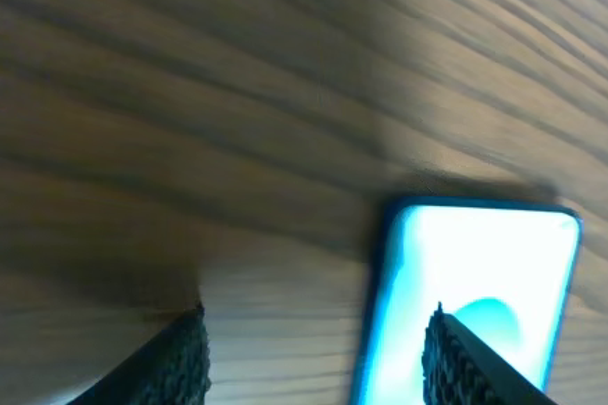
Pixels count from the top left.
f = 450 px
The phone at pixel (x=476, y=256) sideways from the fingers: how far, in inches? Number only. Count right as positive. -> +1.7
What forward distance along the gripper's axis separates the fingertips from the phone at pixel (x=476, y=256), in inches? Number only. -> 1.3
